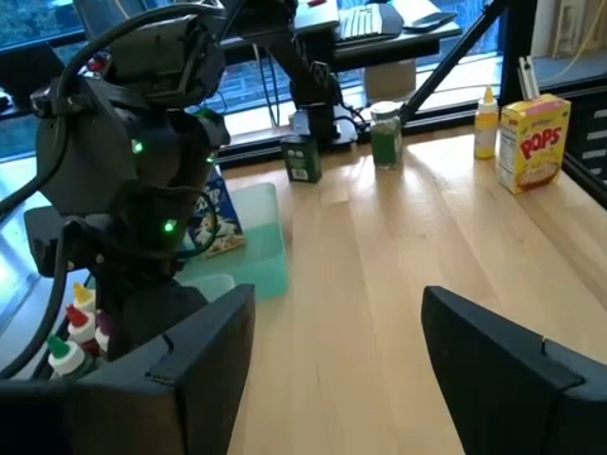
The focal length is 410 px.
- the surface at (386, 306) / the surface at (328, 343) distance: 8.2 cm
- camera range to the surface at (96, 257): 28.9 cm
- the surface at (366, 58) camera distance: 117.9 cm
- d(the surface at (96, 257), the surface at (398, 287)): 33.9 cm
